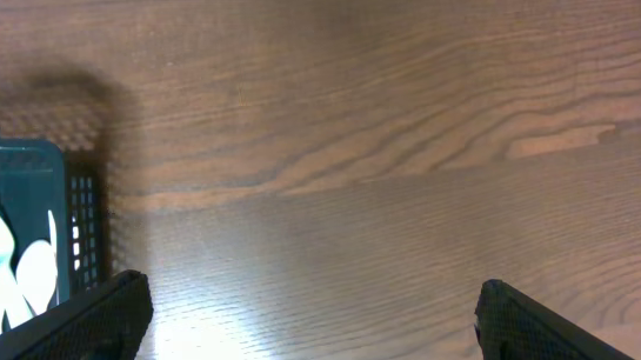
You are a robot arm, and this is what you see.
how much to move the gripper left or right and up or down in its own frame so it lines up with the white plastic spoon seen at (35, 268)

0.232 meters to the left / 0.140 meters down

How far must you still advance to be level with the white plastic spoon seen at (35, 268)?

0.179 meters

